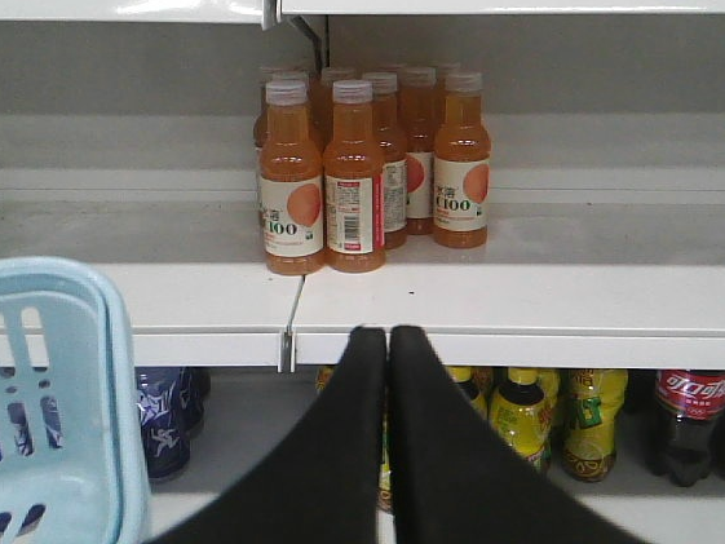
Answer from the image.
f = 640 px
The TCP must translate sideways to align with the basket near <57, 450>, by 19cm to the left.
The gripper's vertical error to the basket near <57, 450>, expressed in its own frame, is 19cm down.
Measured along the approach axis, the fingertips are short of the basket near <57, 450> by 21cm.
